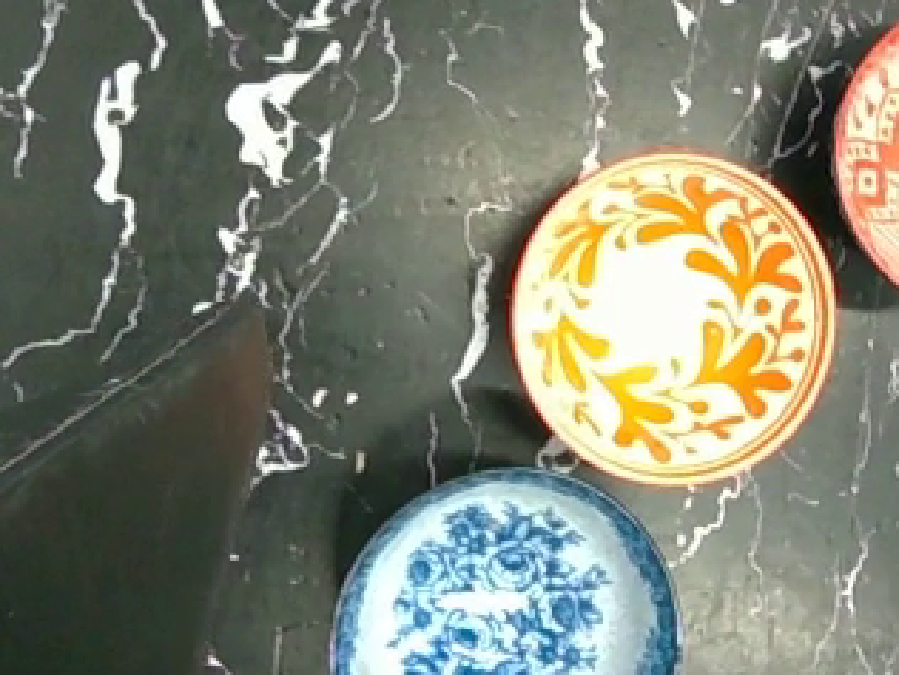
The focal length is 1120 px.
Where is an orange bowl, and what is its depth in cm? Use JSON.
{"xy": [672, 294], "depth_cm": 42.9}
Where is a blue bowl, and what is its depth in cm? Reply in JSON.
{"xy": [507, 642], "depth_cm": 41.3}
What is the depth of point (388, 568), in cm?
39.2
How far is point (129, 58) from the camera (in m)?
0.41
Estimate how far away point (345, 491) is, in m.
0.42
